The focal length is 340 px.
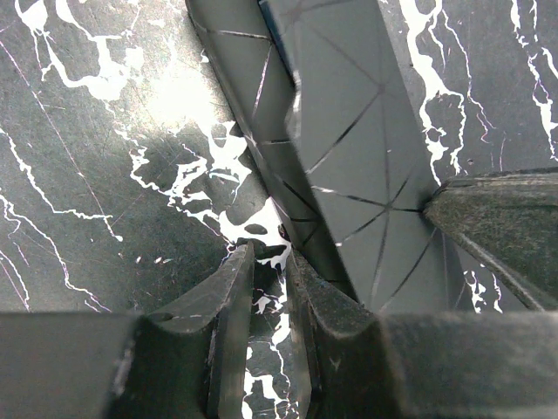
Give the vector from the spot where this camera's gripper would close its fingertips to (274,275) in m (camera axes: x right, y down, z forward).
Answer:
(0.002, 0.010, 0.006)

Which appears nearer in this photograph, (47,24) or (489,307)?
(47,24)

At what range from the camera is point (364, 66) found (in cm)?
10.8

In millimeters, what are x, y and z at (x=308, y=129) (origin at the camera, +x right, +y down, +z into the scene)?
(11, -25, 102)

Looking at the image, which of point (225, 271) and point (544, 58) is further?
point (544, 58)

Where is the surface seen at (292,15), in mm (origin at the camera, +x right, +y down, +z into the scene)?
(6, -57, 98)

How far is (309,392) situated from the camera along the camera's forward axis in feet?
0.207

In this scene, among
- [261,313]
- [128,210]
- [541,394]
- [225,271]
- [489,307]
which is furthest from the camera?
[489,307]

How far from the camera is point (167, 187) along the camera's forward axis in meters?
0.138

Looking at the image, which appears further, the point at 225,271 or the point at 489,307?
the point at 489,307

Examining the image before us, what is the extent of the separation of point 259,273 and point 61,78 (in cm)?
10.9

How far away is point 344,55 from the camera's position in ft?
0.344

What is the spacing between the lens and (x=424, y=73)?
0.153 metres

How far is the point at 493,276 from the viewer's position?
184mm

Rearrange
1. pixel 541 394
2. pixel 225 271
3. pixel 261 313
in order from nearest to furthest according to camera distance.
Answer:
pixel 541 394 → pixel 225 271 → pixel 261 313

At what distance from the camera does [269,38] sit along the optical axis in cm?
10.4

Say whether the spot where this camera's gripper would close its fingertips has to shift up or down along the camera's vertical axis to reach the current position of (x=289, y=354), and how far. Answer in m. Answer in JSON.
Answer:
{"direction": "down", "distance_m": 0.050}

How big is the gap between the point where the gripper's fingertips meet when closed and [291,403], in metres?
0.081

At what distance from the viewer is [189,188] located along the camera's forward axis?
0.140 metres

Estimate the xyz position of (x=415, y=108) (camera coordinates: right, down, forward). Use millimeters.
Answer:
(65, -47, 155)

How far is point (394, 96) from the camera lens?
114 mm

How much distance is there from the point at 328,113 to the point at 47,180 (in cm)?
10.7

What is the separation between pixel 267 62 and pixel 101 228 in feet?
0.295

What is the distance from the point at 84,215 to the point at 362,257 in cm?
10.6

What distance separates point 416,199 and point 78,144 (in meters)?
0.127

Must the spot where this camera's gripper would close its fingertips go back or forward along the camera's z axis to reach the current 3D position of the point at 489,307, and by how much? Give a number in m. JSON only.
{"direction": "forward", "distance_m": 0.038}

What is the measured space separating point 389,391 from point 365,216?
0.277 feet
